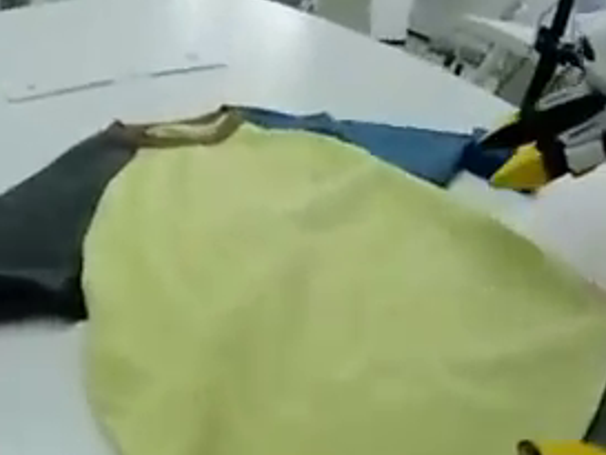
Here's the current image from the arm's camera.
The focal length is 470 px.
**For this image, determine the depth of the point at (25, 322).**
About 222 mm.

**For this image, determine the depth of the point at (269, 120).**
About 475 mm.

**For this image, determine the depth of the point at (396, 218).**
About 377 mm.

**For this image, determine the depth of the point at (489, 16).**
About 4476 mm.

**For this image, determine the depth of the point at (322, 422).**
About 216 mm.

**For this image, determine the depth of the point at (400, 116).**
About 580 mm.

